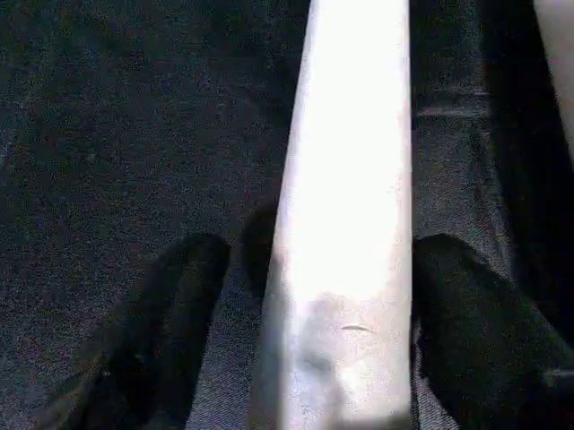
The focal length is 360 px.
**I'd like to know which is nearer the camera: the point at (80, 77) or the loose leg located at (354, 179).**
Looks like the loose leg located at (354, 179).

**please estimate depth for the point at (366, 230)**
The depth is 8.3cm.

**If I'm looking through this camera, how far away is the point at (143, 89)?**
I'd say 17.2cm.

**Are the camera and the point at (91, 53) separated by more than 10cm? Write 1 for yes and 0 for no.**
1

